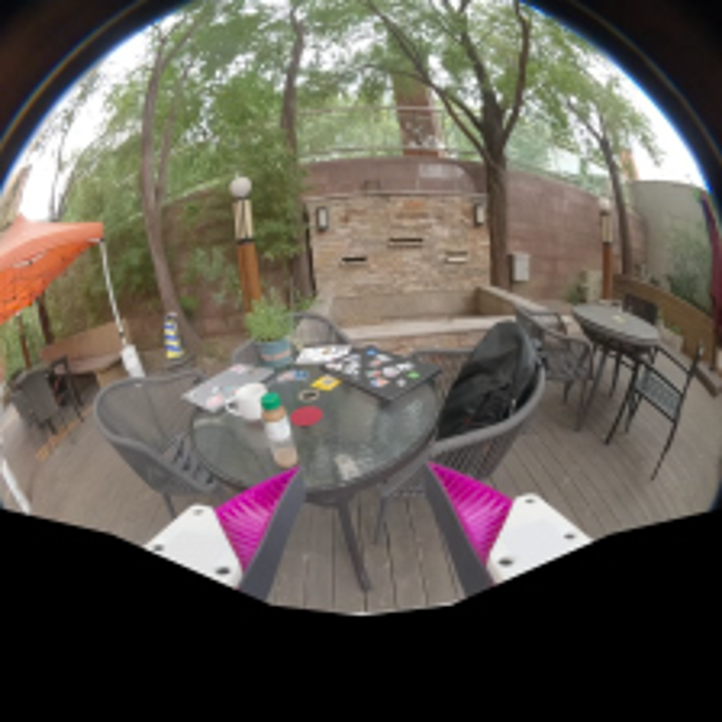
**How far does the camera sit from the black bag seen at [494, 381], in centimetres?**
75.4 cm

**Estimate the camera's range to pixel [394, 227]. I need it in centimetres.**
351.4 cm

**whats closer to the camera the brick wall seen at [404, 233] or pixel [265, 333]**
Pixel [265, 333]

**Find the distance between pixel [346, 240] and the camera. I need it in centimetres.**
356.1 cm

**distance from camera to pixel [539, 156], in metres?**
3.078 m

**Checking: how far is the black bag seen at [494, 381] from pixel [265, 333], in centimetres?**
80.8 cm

